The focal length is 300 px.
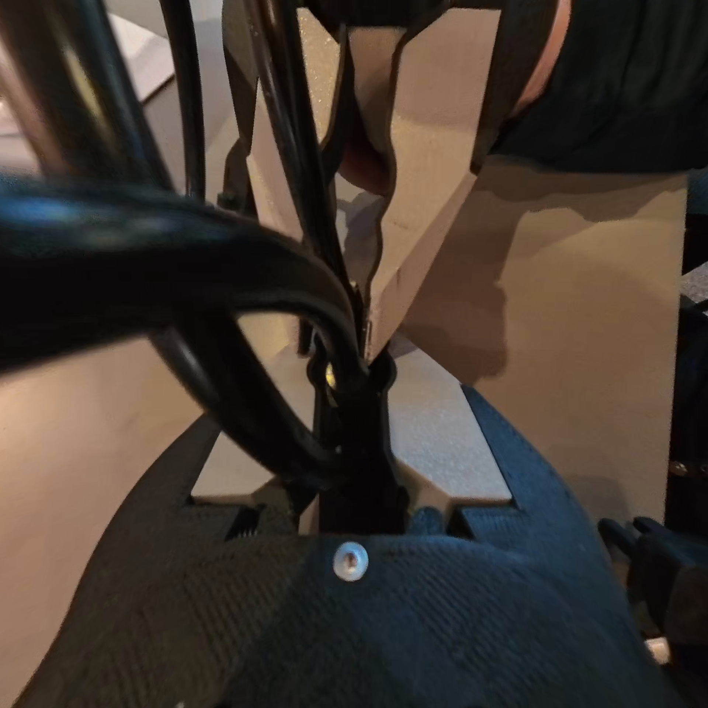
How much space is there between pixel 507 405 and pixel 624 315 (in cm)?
9.4

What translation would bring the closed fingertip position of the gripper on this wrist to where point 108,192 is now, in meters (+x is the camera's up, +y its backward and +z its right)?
(0.003, 0.121, -0.026)

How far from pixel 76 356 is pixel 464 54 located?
24.1cm

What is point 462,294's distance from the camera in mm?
187

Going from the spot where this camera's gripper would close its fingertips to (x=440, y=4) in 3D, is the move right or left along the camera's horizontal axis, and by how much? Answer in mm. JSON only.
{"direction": "right", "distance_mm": 24}

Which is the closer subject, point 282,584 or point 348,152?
point 282,584

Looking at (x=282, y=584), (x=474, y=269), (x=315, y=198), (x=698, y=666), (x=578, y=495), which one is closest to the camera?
(x=282, y=584)

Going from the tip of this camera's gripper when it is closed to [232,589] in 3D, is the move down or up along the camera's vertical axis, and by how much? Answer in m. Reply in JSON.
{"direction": "down", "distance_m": 0.051}

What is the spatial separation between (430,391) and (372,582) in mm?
55

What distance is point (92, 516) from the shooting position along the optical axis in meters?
0.159

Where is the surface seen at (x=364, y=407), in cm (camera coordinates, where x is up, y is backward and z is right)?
(-1.8, -10.1, 0.4)

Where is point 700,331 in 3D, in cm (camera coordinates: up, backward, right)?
(2.1, -28.0, 32.6)

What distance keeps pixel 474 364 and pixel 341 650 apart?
0.156 m

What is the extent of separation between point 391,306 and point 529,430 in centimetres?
12.4

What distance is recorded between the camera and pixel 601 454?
159 millimetres

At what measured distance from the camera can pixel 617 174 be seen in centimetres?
21.0

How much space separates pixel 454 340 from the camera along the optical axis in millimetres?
179

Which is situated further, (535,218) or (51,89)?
(535,218)

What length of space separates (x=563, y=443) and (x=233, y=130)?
31.2 centimetres

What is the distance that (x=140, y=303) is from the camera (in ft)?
0.107

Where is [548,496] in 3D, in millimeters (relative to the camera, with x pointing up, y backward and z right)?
(-31, -64, 42)

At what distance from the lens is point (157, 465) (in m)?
0.070

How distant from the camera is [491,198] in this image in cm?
20.6

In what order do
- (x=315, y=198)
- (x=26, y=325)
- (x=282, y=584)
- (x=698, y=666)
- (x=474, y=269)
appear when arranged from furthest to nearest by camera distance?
1. (x=474, y=269)
2. (x=698, y=666)
3. (x=315, y=198)
4. (x=282, y=584)
5. (x=26, y=325)

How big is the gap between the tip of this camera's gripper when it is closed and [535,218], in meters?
0.153

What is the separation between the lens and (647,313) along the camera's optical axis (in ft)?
0.588

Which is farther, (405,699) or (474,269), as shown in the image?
(474,269)
